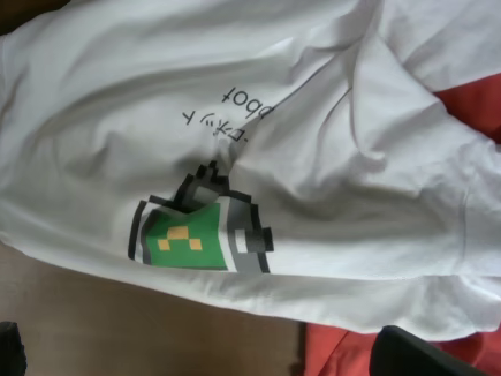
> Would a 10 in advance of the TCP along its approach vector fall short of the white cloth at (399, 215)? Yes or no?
no
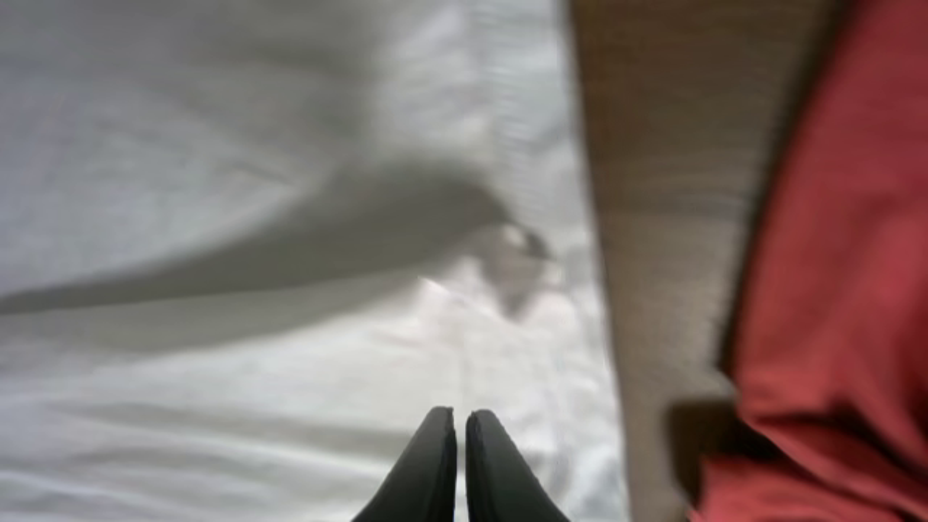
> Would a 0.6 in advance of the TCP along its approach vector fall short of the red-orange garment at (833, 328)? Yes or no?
yes
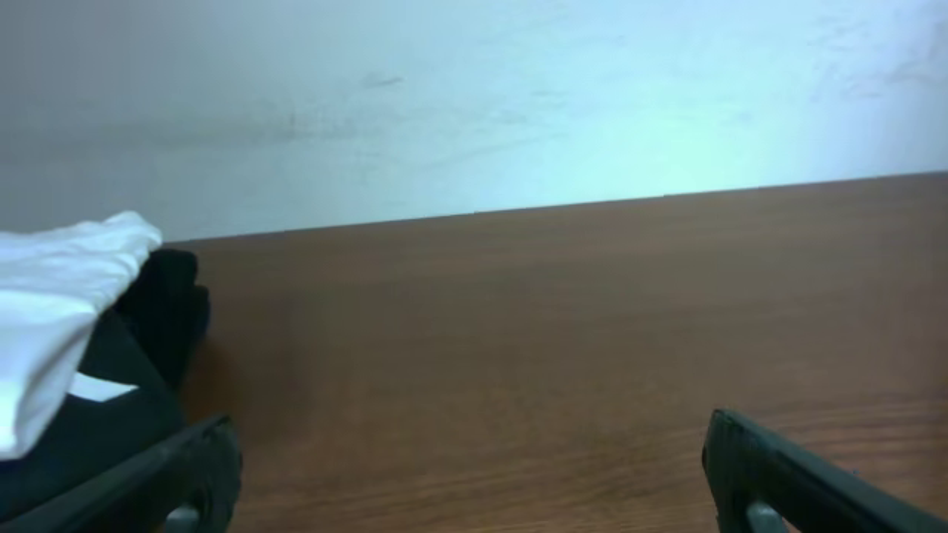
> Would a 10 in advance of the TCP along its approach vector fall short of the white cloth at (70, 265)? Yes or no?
no
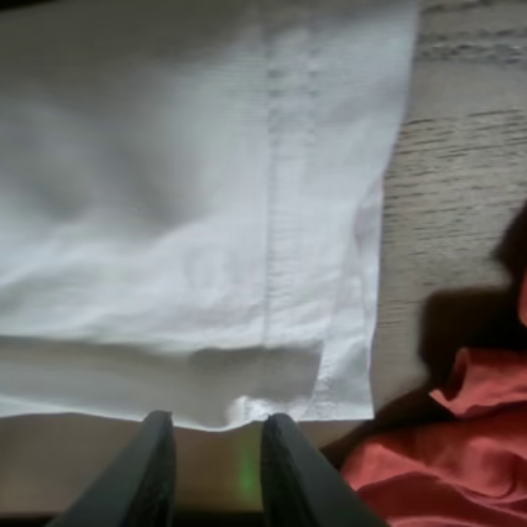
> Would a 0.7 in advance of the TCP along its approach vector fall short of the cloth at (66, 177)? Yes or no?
yes
